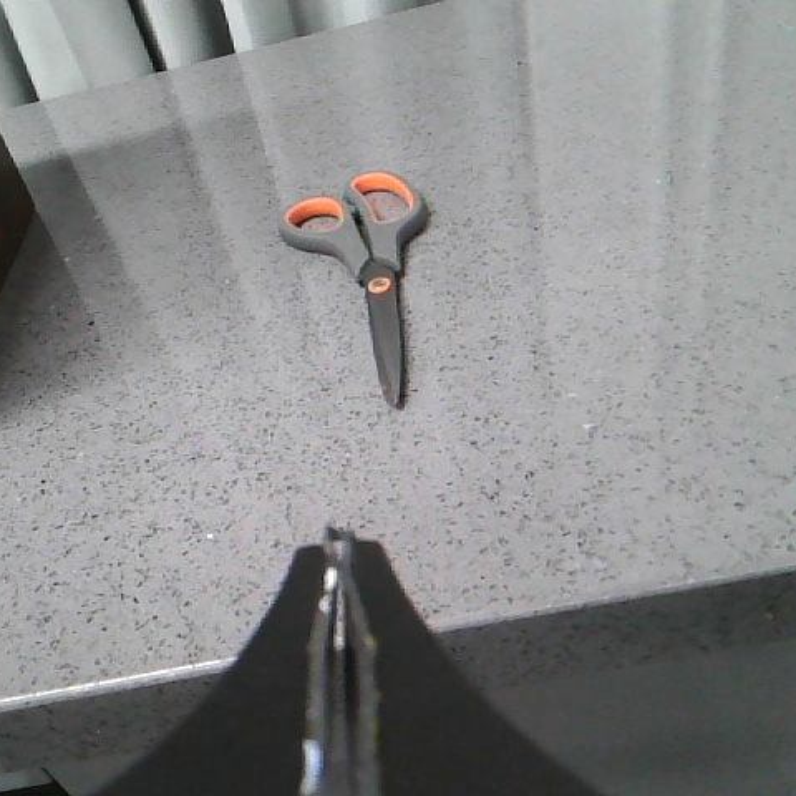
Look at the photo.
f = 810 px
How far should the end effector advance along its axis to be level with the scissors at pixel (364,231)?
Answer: 340 mm ahead.
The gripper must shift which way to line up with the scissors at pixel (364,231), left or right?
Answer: The answer is right.
